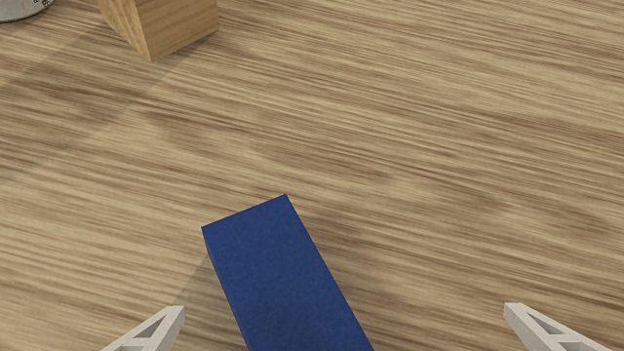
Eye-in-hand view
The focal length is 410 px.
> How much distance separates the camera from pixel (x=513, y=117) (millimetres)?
261 millimetres.
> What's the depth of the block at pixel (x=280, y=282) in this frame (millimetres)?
159 millimetres.
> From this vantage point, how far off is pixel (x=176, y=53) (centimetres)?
26.3 centimetres.
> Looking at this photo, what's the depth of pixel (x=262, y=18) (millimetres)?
291 millimetres.
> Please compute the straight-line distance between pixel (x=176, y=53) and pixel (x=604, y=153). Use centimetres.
27.2 centimetres.
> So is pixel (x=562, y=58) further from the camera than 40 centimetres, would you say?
No.
